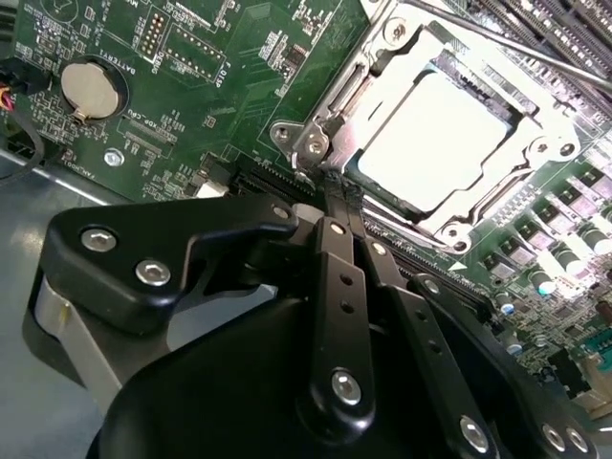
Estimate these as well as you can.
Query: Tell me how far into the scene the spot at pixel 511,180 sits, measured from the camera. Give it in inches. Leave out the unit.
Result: 5.9
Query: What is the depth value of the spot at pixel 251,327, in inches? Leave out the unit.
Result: 3.0
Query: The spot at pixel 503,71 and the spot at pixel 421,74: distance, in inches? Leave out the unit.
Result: 1.1
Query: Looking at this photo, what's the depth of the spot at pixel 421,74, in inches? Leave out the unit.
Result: 4.9
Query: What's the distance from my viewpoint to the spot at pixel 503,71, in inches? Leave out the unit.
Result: 5.0
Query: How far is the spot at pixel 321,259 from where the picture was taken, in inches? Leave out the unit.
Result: 3.8
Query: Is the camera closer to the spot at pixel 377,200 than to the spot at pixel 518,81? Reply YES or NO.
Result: NO
